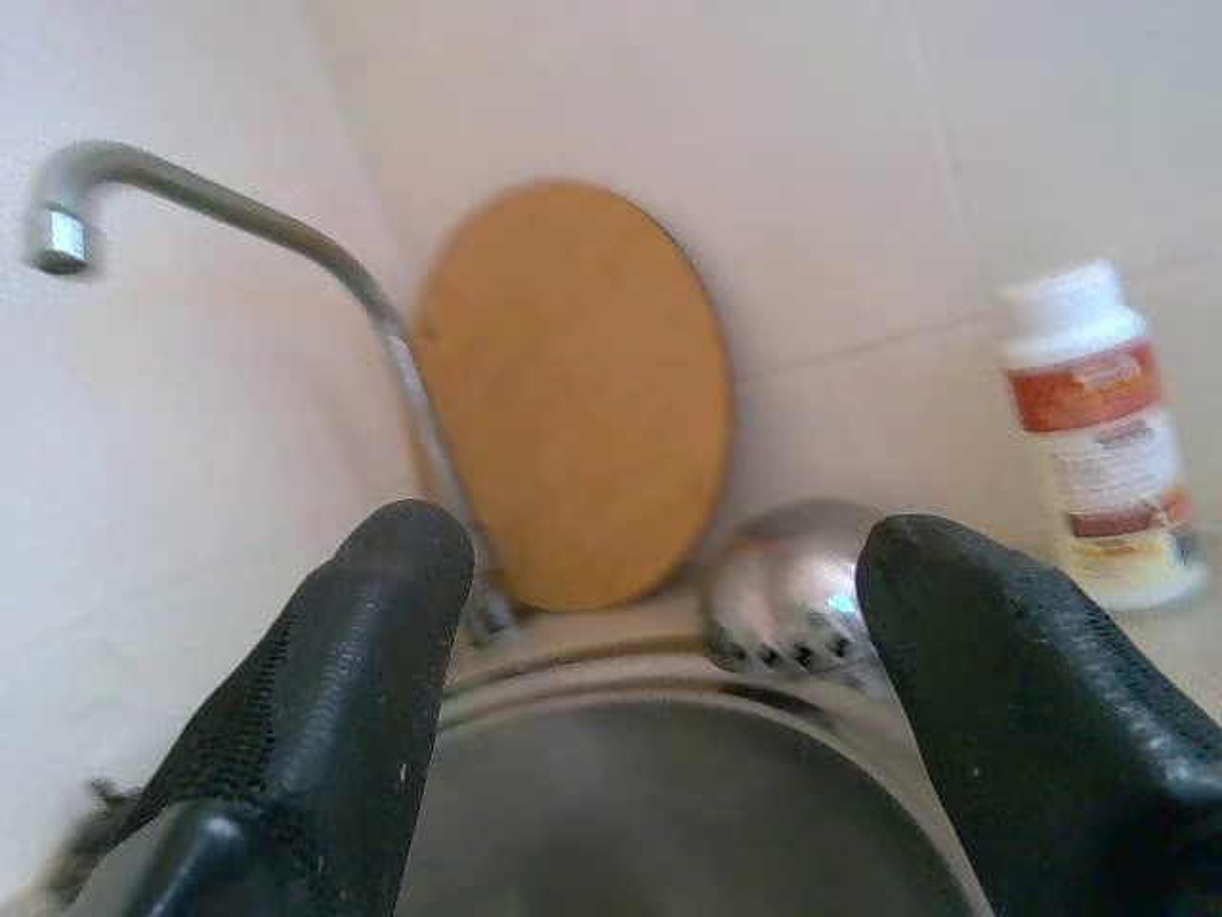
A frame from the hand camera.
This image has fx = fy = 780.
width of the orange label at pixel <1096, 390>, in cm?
2.4 cm

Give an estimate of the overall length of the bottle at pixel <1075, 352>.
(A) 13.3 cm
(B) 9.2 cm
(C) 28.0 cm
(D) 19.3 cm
A

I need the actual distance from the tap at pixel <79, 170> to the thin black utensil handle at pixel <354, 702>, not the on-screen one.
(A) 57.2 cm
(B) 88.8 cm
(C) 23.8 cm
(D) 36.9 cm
D

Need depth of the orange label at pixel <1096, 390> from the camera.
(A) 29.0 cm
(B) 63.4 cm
A

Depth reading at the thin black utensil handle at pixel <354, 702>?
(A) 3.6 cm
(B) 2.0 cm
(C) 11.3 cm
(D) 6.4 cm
D

